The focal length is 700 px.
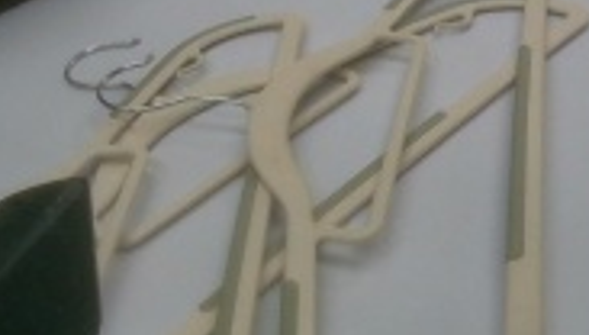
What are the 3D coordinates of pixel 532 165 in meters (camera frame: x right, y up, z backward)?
(0.101, 0.001, -0.296)

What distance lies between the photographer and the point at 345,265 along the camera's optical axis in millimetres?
261

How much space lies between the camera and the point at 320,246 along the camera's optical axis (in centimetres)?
27.0

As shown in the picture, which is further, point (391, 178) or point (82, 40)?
point (82, 40)

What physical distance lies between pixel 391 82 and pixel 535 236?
0.127 metres

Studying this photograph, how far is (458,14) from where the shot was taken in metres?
0.413

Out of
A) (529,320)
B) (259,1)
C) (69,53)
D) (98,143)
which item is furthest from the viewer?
(259,1)

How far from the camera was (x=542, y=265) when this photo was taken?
0.834ft

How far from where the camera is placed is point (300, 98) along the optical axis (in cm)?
35.3

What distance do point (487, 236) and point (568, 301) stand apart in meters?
0.039

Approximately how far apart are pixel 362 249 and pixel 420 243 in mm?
22

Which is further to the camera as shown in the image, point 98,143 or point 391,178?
point 98,143

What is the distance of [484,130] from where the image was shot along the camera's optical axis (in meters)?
0.322

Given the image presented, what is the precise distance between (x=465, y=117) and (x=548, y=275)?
10.2 cm

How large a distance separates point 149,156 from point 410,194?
0.395ft

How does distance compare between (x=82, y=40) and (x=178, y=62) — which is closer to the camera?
(x=178, y=62)

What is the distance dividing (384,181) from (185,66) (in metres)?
0.154

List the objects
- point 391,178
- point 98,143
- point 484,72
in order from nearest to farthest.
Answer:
point 391,178 < point 98,143 < point 484,72

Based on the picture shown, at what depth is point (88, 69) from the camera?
39.2cm

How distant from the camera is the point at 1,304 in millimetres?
73

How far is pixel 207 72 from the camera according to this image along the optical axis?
38.2 centimetres

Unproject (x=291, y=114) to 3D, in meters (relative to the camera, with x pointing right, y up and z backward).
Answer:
(-0.001, 0.026, -0.340)

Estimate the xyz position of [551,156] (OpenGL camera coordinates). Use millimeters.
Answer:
(113, 5, -305)
